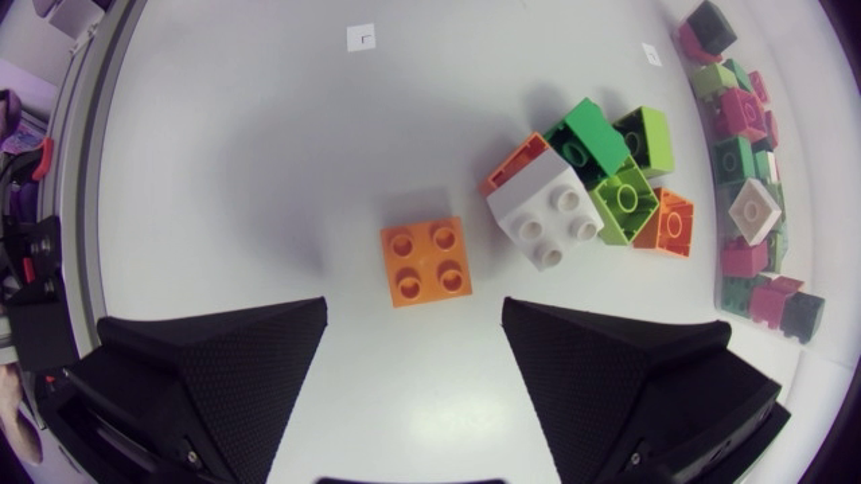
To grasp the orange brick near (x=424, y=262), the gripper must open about 3.2cm.
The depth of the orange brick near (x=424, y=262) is 11.6cm.
